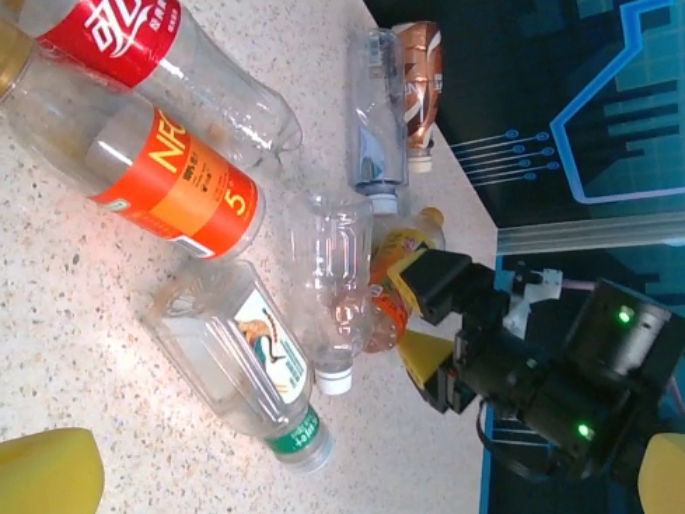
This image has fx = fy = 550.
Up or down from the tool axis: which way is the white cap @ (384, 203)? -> down
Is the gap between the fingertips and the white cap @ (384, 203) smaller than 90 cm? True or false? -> true
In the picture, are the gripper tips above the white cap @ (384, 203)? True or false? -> false
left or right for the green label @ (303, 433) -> left
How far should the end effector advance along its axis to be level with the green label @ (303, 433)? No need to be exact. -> roughly 20 cm
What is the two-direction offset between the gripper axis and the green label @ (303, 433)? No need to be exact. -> 4 cm to the left; 20 cm down
